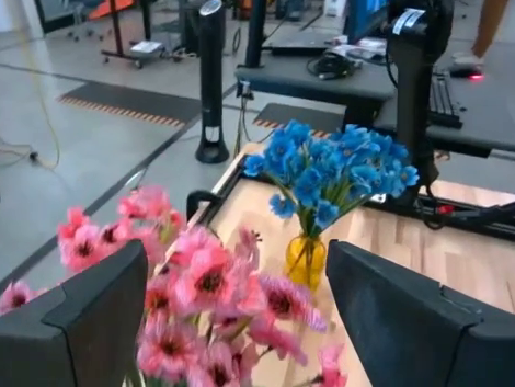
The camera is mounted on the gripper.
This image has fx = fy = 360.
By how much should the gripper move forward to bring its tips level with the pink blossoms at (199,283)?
4.0 centimeters
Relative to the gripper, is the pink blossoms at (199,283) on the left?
Yes
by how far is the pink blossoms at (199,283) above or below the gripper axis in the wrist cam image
Down 3.8 centimeters
